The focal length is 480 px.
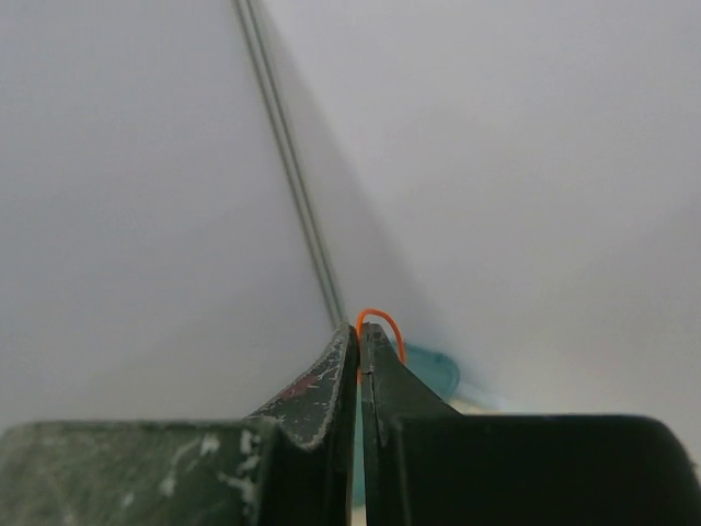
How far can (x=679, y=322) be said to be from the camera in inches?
23.37

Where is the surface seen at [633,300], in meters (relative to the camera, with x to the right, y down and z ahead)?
(0.388, 0.052, 0.625)

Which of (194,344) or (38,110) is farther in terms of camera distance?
(194,344)

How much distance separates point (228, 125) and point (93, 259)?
33.0cm

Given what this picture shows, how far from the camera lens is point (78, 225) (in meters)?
0.74

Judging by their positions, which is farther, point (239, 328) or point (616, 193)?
point (239, 328)

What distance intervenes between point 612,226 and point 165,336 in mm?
747

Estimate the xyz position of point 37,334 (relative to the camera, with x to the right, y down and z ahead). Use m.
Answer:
(-0.466, 0.107, 0.725)

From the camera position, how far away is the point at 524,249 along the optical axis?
71.4 centimetres

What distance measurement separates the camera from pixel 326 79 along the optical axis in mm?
838

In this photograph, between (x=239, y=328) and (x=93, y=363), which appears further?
(x=239, y=328)

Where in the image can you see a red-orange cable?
(399,339)

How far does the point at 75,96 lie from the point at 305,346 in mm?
658

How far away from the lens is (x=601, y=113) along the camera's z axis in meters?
0.55

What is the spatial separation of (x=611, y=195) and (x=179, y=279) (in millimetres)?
709

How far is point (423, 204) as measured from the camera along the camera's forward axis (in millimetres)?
817

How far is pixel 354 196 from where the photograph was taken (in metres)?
0.93

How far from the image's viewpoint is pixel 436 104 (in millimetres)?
708
